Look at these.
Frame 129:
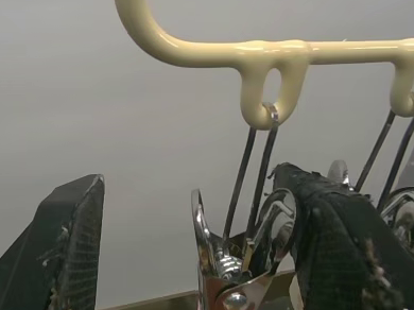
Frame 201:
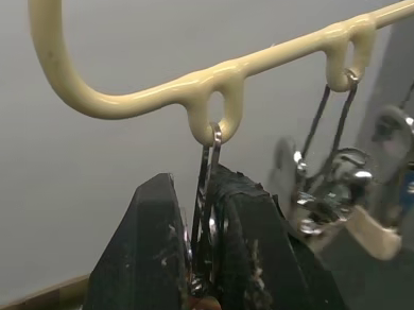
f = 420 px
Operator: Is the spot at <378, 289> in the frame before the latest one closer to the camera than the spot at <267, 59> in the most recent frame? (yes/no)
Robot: yes
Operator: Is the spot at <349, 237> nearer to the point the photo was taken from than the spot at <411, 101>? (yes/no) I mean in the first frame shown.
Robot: yes
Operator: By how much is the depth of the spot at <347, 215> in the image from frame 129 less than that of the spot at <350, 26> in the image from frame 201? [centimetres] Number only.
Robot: 4.5
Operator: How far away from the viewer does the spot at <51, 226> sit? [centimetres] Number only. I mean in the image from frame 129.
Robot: 7.2
